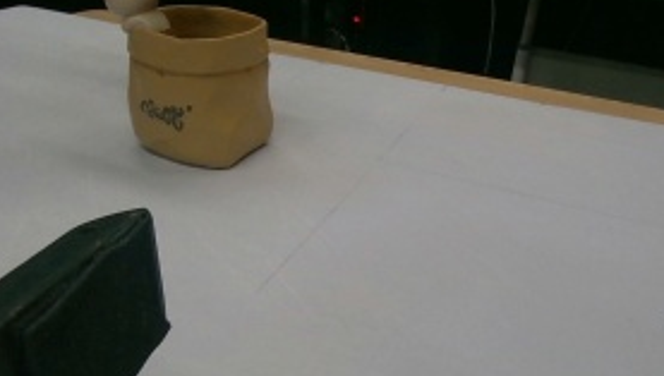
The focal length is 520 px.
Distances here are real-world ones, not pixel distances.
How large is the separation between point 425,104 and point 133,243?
35.2 cm

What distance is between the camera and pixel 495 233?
25.9 cm

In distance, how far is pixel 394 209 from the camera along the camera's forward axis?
0.912ft

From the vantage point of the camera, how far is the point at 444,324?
20.6cm

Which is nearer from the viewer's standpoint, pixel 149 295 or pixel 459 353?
pixel 149 295

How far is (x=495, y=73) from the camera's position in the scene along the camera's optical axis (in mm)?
1690

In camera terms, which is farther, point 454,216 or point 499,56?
point 499,56

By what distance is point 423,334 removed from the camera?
0.202 m

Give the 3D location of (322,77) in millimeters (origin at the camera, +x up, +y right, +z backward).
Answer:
(95, -7, -459)

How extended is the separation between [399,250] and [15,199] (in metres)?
0.204

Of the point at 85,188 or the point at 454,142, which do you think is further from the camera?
the point at 454,142

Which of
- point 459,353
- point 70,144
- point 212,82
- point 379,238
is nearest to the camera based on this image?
point 459,353

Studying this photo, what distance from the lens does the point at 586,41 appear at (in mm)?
1534

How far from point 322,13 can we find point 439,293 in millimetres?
1901

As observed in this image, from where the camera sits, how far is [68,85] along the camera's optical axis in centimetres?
43.2

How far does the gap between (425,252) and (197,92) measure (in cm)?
14.9

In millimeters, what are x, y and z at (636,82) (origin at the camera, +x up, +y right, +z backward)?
(316, 910, -1498)

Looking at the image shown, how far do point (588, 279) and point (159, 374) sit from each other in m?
0.184

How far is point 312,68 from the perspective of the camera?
0.479m

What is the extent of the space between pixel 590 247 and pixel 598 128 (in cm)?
15.7

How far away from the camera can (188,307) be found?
0.709 feet

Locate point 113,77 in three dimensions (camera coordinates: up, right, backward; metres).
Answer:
(0.090, -0.178, -0.448)

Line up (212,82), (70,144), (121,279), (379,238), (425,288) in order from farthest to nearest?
(70,144) → (212,82) → (379,238) → (425,288) → (121,279)
